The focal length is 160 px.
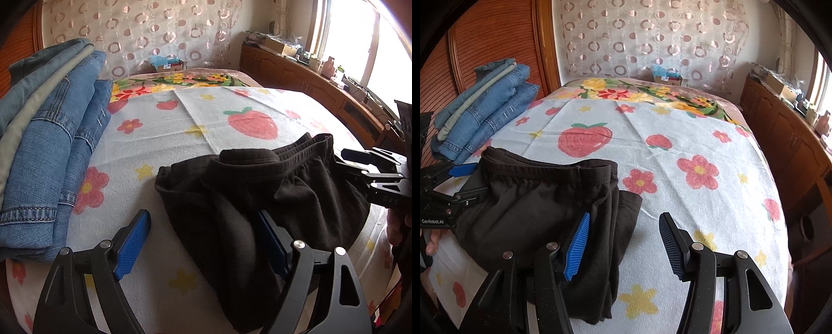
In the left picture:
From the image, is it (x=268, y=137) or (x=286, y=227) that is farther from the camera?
(x=268, y=137)

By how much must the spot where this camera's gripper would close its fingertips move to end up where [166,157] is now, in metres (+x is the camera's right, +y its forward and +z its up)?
(-0.036, 0.028, 0.051)

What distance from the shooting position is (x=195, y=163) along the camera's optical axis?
0.399ft

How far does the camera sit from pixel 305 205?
0.100 m

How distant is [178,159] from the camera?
158 millimetres

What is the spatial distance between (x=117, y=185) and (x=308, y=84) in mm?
1561

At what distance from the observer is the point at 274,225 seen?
0.085 meters

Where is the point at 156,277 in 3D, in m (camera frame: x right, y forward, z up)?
(-0.032, 0.091, -0.073)

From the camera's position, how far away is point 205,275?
0.092 m

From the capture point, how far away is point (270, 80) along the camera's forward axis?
1.413m

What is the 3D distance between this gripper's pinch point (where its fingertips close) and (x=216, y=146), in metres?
0.079

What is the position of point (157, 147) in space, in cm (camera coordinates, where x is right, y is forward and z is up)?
(-4.8, 16.6, 2.8)

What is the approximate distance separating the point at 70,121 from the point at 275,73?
1.812 m

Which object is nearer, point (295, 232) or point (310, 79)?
point (295, 232)

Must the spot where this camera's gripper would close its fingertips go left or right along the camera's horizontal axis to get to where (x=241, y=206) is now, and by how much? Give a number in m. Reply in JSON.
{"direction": "right", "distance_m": 0.026}

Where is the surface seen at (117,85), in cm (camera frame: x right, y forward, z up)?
(-60.8, 89.7, 63.6)

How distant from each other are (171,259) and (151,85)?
1082mm

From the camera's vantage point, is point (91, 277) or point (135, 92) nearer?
point (91, 277)

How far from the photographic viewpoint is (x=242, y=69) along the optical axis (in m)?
1.771

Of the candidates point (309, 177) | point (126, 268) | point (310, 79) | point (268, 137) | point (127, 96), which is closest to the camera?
point (126, 268)

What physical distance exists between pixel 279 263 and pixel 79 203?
16.6 centimetres

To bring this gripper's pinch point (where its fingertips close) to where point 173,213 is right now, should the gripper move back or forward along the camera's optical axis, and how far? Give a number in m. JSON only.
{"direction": "back", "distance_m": 0.020}

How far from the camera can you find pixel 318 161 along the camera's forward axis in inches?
5.02

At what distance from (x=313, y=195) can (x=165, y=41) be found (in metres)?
1.986

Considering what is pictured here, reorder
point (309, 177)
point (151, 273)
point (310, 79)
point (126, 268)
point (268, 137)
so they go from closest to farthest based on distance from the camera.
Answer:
point (126, 268), point (151, 273), point (309, 177), point (268, 137), point (310, 79)

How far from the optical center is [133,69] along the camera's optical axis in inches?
55.60

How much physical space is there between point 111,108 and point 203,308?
0.947ft
